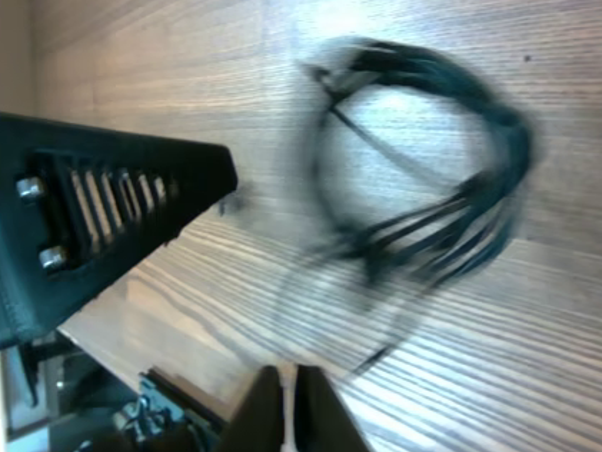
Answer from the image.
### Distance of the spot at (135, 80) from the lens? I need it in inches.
23.2in

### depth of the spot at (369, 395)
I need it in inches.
15.4in

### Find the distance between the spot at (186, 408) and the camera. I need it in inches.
22.0in

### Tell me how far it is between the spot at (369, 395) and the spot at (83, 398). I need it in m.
2.446m

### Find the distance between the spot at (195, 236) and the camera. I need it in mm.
537mm

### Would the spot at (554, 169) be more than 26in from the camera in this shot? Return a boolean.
false

